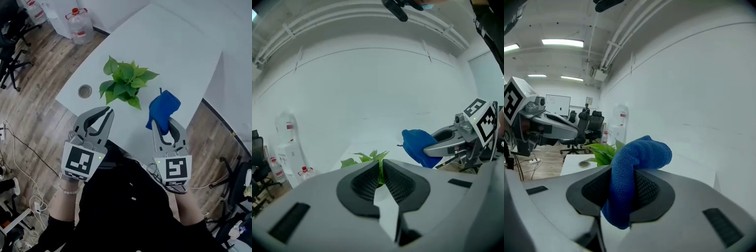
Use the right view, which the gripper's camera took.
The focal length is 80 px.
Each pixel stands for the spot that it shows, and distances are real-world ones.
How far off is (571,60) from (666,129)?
16.080ft

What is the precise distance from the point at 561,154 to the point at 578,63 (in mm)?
4260

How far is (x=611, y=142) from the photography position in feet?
5.036

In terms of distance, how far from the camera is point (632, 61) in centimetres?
165.6

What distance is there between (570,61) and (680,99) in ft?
15.979

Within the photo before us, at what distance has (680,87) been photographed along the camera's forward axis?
73.9 centimetres

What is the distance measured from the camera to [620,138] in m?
1.623

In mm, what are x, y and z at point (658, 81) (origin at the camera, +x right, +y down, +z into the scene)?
(416, -642, 1010)

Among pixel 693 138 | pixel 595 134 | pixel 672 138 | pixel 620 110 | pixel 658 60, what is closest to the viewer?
pixel 693 138

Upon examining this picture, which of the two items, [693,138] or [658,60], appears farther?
[658,60]

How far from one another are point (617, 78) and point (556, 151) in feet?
9.844

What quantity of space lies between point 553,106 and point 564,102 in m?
0.565

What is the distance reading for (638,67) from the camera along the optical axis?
144.4cm

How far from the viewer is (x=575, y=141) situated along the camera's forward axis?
1424 mm

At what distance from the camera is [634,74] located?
5.066 ft

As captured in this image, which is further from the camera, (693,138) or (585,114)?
(585,114)

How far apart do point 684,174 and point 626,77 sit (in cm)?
227.7

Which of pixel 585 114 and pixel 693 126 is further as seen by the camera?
pixel 585 114

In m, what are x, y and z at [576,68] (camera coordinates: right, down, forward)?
(-2.930, -3.275, 3.158)

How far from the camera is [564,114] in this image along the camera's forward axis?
3.009 m

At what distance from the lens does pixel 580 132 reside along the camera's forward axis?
160.0 centimetres

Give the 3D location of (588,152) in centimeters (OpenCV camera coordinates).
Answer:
(-115.1, 75.8, 190.6)

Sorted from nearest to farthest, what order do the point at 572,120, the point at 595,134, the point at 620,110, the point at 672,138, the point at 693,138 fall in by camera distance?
the point at 693,138 → the point at 672,138 → the point at 620,110 → the point at 595,134 → the point at 572,120
